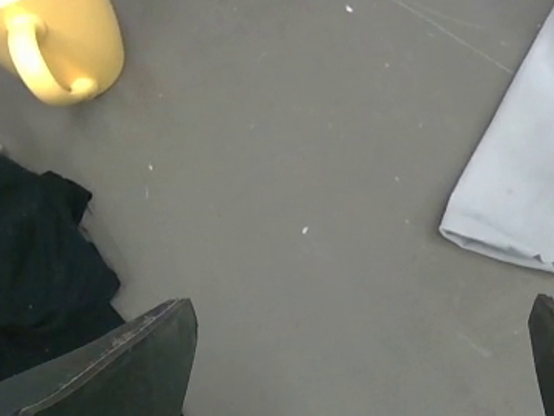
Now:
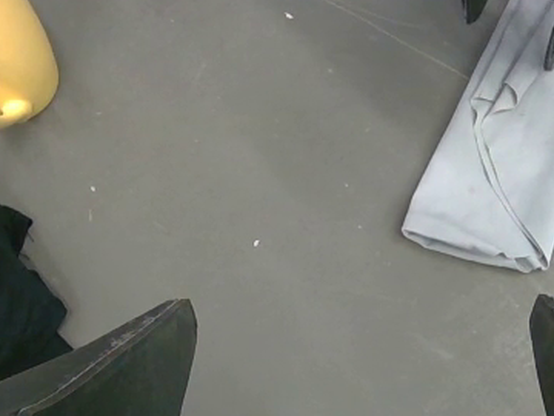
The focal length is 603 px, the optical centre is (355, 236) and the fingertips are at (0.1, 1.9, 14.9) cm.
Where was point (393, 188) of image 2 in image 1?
[439, 186]
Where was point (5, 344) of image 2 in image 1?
[61, 310]
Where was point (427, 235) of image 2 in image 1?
[465, 234]
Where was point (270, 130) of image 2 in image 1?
[324, 121]
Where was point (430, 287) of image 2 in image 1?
[466, 285]
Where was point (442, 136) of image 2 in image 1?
[483, 135]
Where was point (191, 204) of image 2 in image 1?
[244, 188]
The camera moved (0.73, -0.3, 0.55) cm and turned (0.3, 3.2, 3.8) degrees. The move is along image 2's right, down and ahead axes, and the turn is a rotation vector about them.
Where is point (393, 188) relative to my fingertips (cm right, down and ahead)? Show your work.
In image 1: (439, 186)
Lens distortion: small
Without the rotation = (439, 186) rotated by (-0.3, -3.2, -3.8) degrees = (402, 185)
Parallax in x = 402 - 393 = 9 px, too small to triangulate
Depth ≈ 35.7 cm
Right of the camera = (x - centre x) · depth / focal length = (393 - 355) · 35.7 / 603 = 2.2 cm
Down from the camera = (y - centre y) · depth / focal length = (188 - 236) · 35.7 / 603 = -2.8 cm
From the fingertips = (right, down, depth) - fingertips = (2.2, -2.8, 35.7) - (0.1, 1.9, 14.9) = (2.1, -4.7, 20.8) cm
Would the fingertips close on that exact spot? no
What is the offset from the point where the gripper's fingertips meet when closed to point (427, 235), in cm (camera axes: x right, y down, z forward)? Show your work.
In image 1: (465, 234)
Lens distortion: small
Without the rotation = (465, 234) rotated by (-0.3, -3.2, -3.8) degrees = (430, 231)
Parallax in y = 231 - 235 = -4 px, too small to triangulate
Depth ≈ 33.8 cm
Right of the camera = (x - centre x) · depth / focal length = (427 - 355) · 33.8 / 603 = 4.0 cm
Down from the camera = (y - centre y) · depth / focal length = (235 - 236) · 33.8 / 603 = -0.1 cm
From the fingertips = (right, down, depth) - fingertips = (4.0, -0.1, 33.8) - (0.1, 1.9, 14.9) = (3.9, -2.0, 18.9) cm
Would the fingertips close on that exact spot? no
